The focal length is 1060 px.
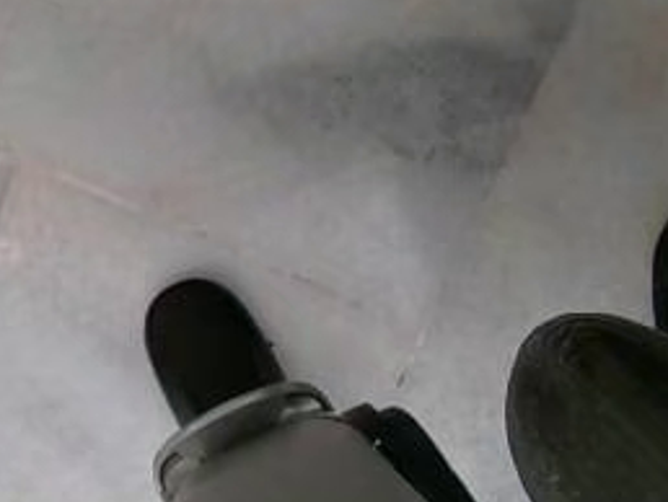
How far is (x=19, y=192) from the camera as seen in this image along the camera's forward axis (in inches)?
25.23

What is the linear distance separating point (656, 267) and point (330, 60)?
23.6 centimetres

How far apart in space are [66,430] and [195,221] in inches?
6.12

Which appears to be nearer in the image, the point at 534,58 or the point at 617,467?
the point at 617,467

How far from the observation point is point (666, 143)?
0.69m

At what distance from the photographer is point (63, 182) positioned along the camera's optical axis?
64.5cm

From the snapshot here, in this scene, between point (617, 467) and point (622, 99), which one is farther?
point (622, 99)

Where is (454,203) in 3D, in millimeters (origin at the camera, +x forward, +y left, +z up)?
(675, -72, 29)

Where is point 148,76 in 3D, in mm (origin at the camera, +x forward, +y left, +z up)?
(651, 116, 109)

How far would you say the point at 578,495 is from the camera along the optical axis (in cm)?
9.6

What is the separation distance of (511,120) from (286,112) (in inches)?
5.45

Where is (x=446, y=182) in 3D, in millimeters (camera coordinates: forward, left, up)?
(674, -67, 42)

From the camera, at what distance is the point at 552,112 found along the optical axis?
68.2 cm

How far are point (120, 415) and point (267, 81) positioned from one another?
0.23m

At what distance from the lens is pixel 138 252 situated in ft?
2.14

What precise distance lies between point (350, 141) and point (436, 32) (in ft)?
0.28

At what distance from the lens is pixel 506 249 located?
0.68 meters

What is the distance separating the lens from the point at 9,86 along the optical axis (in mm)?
639

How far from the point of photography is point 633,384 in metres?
0.09

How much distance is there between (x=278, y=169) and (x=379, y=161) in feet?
0.20
